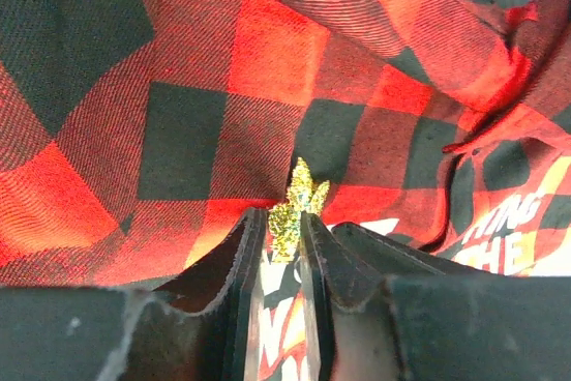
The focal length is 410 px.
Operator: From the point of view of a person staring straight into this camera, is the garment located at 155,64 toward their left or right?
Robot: right
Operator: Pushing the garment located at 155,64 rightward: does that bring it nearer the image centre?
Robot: yes
